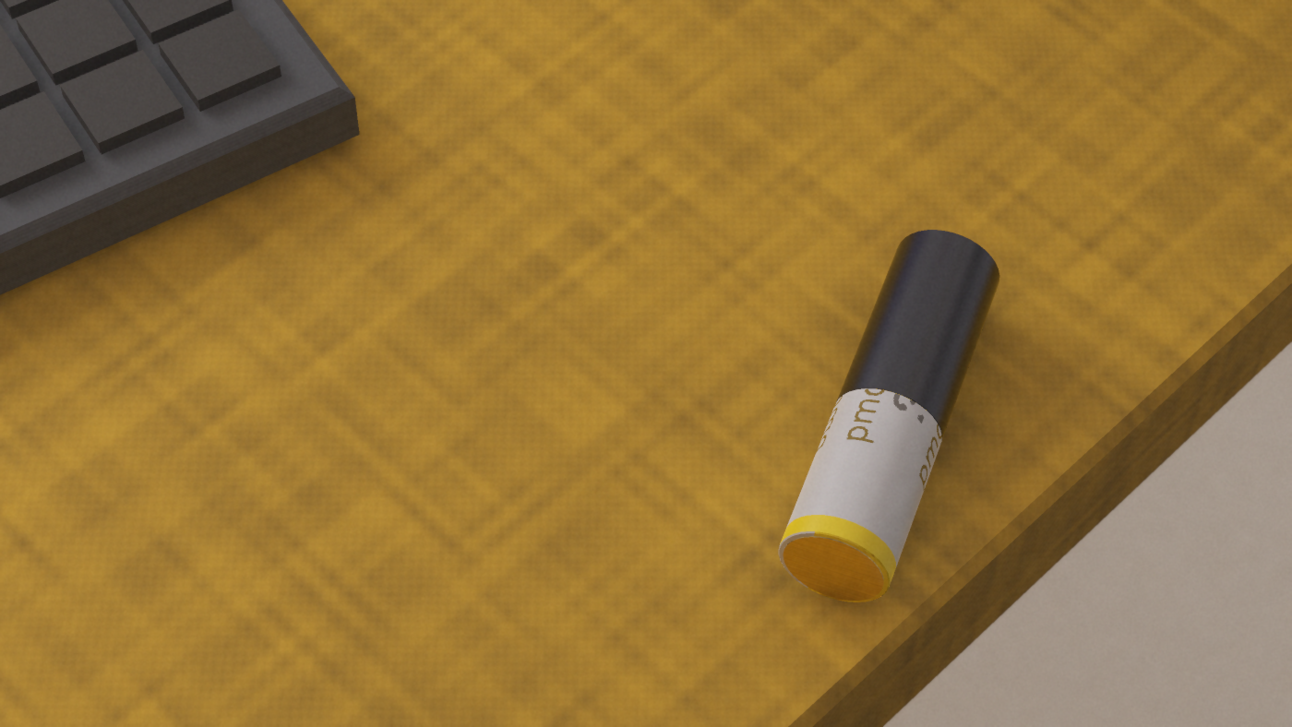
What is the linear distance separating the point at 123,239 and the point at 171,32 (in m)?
0.040

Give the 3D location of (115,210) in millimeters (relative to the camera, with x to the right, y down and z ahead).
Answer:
(-91, -26, 438)

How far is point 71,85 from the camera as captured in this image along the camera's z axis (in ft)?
1.461

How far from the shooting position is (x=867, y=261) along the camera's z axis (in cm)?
44.5

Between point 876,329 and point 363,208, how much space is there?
9.7cm

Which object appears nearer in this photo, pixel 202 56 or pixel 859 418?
pixel 859 418

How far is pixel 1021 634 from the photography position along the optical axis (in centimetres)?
135.1

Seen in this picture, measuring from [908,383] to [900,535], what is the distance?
2.6 cm

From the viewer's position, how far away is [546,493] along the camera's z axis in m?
0.416

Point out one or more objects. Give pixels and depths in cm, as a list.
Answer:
- battery [890, 418]: 40.3 cm

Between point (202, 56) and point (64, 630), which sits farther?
point (202, 56)

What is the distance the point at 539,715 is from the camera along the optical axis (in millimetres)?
392

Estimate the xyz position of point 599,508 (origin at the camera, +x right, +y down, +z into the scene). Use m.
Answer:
(-0.008, 0.024, 0.414)

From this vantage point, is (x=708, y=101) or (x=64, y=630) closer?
(x=64, y=630)

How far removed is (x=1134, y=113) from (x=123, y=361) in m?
0.188

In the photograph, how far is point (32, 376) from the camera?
1.407 feet

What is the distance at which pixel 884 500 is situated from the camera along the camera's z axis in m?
0.395

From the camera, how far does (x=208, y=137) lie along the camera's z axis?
44.3 centimetres
